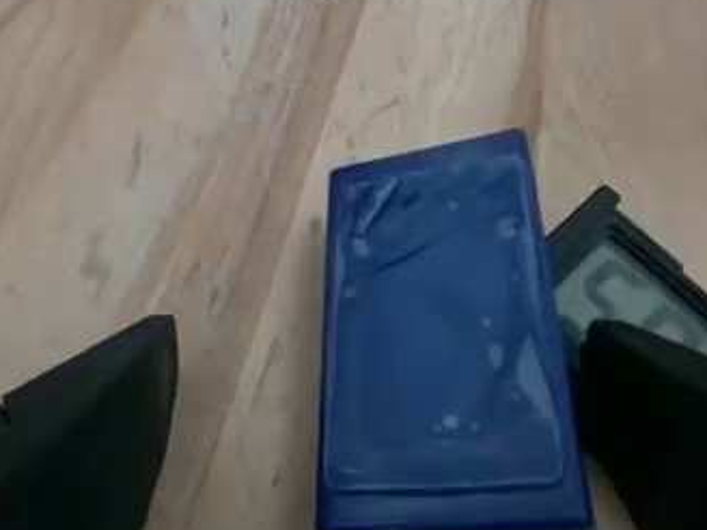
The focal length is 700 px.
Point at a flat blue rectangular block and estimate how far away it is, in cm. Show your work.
Position in the image: (445, 339)
Endpoints: (322, 335), (561, 333)
Size in the image = √((561 - 322)² + (335 - 333)²) = 239 px
True size ≈ 3.3 cm
Depth = focal length × true size / size in the image = 700 × 3.3 / 239 = 9.7 cm
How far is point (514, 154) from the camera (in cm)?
11.3
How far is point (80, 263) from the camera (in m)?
0.119
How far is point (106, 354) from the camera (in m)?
0.089
